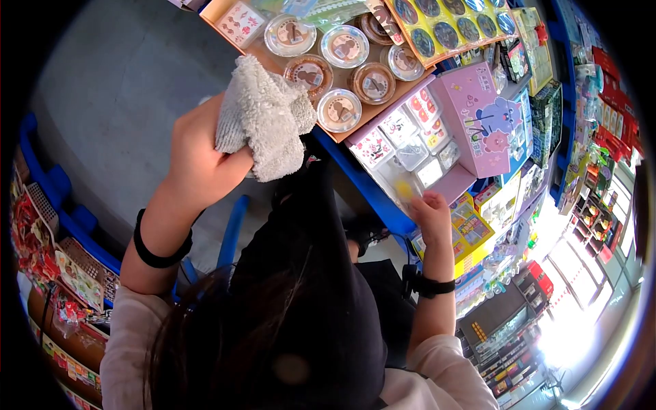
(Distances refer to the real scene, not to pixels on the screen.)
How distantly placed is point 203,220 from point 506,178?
0.892 metres

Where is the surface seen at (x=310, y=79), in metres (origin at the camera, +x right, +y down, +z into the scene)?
(-0.023, -0.162, 0.219)

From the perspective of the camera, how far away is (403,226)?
0.523m

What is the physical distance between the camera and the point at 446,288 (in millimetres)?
326

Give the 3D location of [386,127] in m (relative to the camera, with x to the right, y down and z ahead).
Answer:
(0.090, -0.132, 0.300)

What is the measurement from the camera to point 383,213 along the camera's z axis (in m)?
0.472

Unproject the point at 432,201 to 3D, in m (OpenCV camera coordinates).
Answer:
(0.217, -0.022, 0.403)

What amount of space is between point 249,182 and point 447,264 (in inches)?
19.19

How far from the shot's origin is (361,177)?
0.397 metres

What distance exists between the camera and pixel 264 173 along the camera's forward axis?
0.588 ft

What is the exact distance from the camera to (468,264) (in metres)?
0.472

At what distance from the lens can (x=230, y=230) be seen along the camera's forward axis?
0.459 m

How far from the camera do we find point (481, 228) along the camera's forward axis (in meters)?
0.447

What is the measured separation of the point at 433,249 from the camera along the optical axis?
345mm
